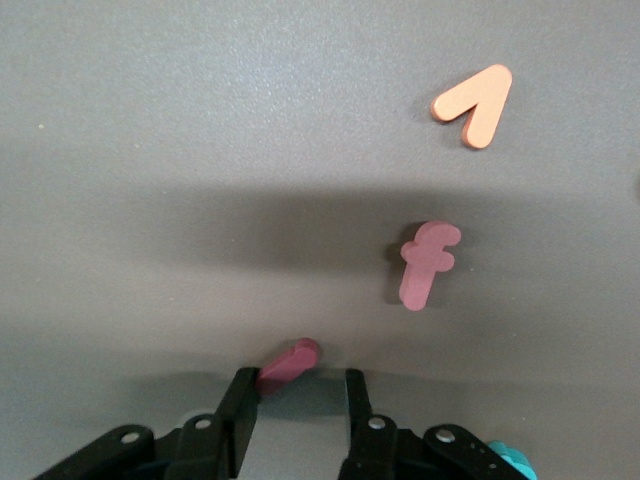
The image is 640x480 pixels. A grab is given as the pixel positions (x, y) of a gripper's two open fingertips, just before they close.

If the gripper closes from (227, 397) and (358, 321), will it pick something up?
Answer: Yes

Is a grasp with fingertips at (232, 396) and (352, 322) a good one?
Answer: Yes

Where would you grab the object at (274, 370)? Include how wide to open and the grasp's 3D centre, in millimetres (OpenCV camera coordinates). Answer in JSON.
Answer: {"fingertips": [[265, 331], [316, 388]], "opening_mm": 32, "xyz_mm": [-13, 46, 153]}

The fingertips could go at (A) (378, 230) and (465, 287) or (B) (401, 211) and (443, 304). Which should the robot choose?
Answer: A

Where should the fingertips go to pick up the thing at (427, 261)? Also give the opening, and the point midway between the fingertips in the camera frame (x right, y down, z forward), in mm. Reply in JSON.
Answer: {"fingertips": [[376, 232], [464, 288]], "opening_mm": 40, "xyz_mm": [36, 6, 142]}

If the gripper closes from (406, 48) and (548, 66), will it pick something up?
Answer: No

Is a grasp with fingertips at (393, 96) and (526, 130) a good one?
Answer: Yes

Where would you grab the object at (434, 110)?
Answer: [[430, 17], [509, 199]]

